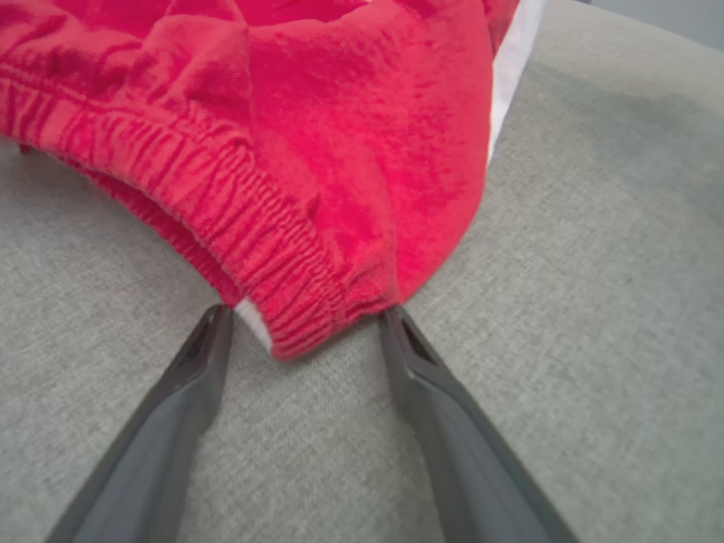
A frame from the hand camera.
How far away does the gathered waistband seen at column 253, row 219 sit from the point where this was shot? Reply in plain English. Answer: I'd estimate 8.1 cm.
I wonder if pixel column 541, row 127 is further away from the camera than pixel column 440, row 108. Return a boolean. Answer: true
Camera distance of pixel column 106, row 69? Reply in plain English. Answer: It's 7.6 cm away.
